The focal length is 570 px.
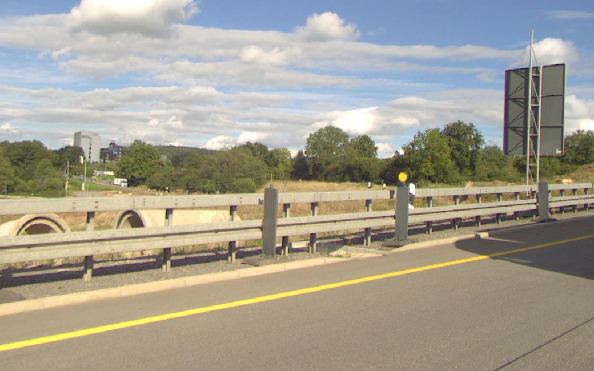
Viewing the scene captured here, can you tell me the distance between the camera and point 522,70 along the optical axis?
69.9 ft

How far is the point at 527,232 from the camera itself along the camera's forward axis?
15.1 meters

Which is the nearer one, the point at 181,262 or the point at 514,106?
the point at 181,262

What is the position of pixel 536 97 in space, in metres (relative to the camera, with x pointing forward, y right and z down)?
(21.01, 8.25, -2.97)

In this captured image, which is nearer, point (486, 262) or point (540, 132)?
point (486, 262)

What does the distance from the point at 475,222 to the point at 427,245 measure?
497 cm

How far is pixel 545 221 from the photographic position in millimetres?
17516

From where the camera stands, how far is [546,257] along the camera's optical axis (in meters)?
10.7

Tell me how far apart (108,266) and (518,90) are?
56.8 feet

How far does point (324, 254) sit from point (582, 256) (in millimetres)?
4682

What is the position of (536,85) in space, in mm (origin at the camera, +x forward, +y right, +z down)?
(20970, 8211, -3368)

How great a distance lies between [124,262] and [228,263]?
66.6 inches

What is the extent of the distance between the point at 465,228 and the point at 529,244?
2.47 m

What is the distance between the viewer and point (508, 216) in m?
18.6

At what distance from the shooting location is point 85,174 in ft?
244

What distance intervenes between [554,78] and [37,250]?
62.0 ft

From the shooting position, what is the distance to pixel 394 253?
1098 cm

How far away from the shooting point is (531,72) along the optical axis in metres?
21.1

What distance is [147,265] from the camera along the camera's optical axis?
28.6ft

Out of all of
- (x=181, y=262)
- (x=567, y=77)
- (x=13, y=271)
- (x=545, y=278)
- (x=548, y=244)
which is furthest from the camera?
(x=567, y=77)

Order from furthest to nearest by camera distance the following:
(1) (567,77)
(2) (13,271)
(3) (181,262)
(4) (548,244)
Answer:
1. (1) (567,77)
2. (4) (548,244)
3. (3) (181,262)
4. (2) (13,271)

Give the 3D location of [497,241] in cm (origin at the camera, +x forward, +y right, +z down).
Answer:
(1331, 438, 118)

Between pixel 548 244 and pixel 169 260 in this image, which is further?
pixel 548 244
